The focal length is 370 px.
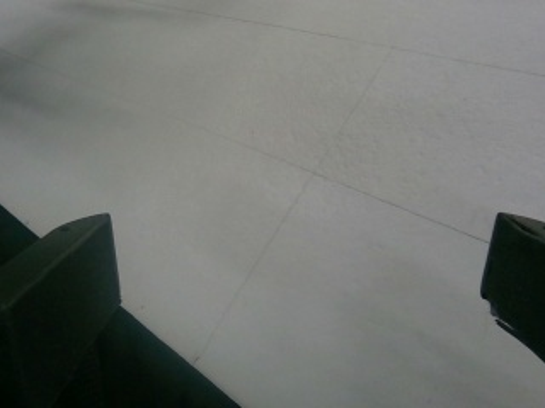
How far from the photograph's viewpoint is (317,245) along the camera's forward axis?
0.18m

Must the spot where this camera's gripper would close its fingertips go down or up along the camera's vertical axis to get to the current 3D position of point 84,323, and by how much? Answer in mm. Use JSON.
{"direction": "down", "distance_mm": 18}

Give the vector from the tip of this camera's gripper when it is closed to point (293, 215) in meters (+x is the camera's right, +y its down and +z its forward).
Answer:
(0.004, -0.001, 0.075)

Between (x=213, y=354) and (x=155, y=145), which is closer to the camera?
(x=213, y=354)

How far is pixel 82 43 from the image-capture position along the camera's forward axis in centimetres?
31.8

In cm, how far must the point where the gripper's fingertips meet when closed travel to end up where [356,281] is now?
6.6

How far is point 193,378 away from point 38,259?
12.1cm

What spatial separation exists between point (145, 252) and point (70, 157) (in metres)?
0.11

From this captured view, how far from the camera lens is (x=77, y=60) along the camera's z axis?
12.14 inches

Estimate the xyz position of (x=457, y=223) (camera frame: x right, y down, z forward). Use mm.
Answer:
(81, 9, 163)

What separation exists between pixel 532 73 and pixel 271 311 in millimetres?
173

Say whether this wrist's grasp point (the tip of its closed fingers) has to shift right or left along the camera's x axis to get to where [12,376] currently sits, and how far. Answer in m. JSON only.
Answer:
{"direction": "left", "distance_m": 0.046}

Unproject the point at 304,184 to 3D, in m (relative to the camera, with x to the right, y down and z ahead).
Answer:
(0.016, -0.010, 0.193)

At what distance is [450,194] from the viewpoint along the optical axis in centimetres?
16.9

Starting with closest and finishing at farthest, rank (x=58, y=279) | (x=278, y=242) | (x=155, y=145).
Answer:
(x=58, y=279) < (x=278, y=242) < (x=155, y=145)

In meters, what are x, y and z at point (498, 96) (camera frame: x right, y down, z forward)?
(0.112, -0.054, 0.184)

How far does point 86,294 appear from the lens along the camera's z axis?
75mm

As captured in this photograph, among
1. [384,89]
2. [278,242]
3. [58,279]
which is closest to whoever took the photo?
[58,279]

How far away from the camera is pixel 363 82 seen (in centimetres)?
21.1

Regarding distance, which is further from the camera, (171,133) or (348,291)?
(171,133)

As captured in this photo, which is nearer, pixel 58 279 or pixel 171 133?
pixel 58 279

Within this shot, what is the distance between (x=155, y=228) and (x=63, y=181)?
90mm

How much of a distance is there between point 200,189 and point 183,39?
5.38 inches

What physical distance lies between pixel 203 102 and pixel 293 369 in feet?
0.56

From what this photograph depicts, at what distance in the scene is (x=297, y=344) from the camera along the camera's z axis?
16.0 cm

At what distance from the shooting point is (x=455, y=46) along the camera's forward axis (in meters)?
0.20

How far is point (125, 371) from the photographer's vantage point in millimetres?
179
